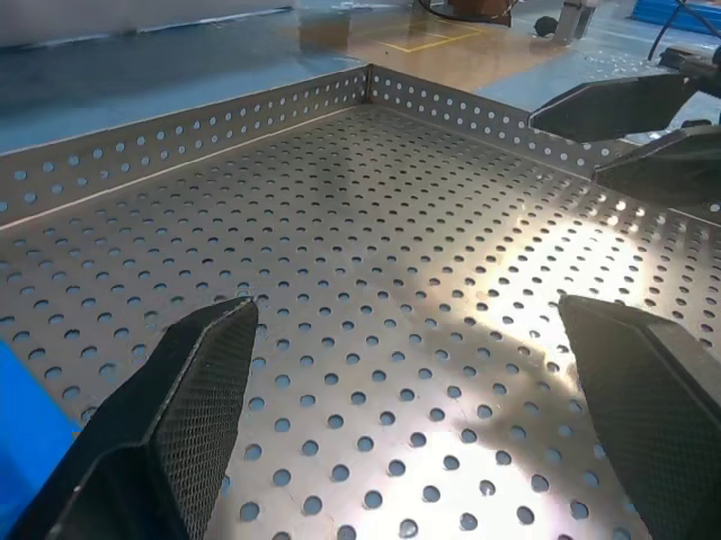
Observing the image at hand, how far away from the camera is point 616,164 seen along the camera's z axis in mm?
168

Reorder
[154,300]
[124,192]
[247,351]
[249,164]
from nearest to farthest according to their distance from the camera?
[247,351]
[154,300]
[124,192]
[249,164]

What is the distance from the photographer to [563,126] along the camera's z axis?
0.740ft

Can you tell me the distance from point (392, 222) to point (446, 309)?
0.086 m

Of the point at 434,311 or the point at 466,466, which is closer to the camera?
the point at 466,466

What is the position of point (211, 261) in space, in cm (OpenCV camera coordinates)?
(-8.9, -0.7, 26.3)

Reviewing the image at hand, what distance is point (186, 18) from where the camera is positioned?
0.694 m

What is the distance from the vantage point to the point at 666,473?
6.8 centimetres

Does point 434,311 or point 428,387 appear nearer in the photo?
point 428,387

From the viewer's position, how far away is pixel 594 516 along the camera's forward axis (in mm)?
161

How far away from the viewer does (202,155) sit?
360mm

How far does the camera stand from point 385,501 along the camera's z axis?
0.160 m

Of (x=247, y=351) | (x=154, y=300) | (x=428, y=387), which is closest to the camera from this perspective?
(x=247, y=351)

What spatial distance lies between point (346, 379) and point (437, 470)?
55 millimetres

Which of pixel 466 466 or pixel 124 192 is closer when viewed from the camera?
pixel 466 466

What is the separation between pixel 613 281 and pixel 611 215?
92mm

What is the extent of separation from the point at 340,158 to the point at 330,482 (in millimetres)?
277

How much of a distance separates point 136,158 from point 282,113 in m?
0.141

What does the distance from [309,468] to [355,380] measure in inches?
1.79

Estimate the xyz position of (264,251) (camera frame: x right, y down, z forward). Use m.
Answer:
(-0.060, -0.013, 0.274)

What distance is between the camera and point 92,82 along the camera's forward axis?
477 mm

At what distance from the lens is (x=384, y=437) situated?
18.0 centimetres

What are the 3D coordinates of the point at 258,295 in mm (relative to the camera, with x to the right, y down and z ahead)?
(-56, 12, 241)
